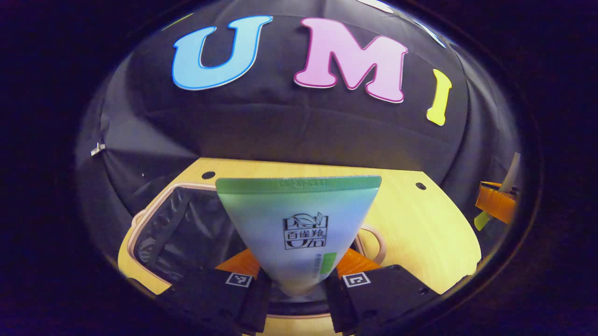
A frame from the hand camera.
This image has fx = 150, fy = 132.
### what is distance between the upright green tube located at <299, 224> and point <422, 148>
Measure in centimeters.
71.3cm

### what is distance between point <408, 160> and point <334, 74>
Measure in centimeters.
51.6cm

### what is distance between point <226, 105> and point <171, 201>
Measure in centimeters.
35.8cm

